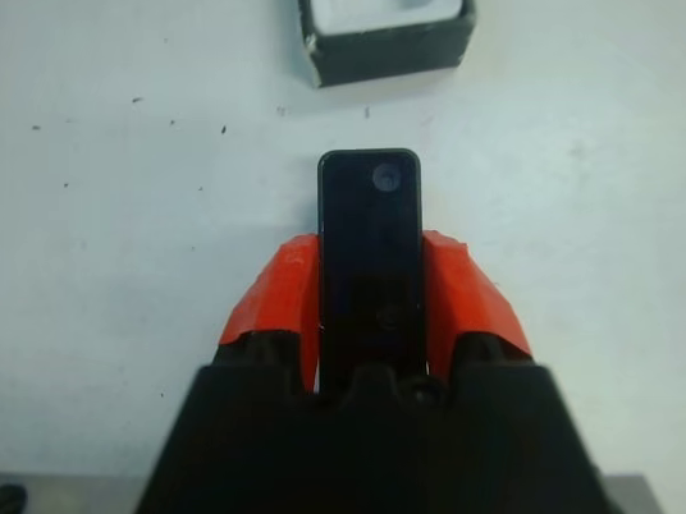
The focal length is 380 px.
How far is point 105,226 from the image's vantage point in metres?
0.12

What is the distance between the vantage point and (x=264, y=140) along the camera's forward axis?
0.416 ft

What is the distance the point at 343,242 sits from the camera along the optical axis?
0.11 metres

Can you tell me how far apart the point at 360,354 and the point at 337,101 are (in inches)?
3.19

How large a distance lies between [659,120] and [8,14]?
22.1cm

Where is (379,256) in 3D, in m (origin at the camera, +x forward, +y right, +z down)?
(0.108, 0.010, 0.000)

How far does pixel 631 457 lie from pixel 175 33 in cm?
20.0

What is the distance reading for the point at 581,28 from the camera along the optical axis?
0.13 m

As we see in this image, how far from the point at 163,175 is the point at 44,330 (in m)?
0.06

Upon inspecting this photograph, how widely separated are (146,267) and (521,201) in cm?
12.1

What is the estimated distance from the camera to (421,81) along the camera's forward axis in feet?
0.42

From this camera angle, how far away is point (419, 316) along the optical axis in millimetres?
105

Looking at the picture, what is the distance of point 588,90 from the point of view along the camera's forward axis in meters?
0.12

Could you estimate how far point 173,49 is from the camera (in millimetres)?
131

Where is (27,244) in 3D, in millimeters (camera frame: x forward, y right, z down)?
(126, -99, -4)

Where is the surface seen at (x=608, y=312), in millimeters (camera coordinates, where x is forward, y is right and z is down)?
(117, 85, 18)

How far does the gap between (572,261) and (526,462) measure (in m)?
0.09

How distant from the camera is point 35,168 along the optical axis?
0.421 ft
